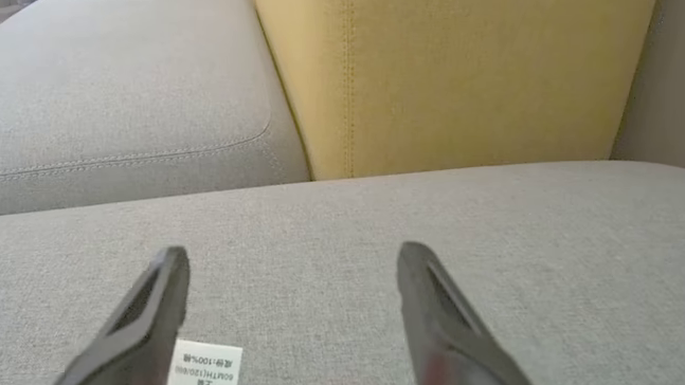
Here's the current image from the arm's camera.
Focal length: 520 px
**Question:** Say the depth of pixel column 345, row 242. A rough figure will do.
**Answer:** 30 cm

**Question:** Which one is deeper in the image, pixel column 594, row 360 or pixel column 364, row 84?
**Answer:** pixel column 364, row 84

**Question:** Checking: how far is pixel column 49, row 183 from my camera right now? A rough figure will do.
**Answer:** 49 cm

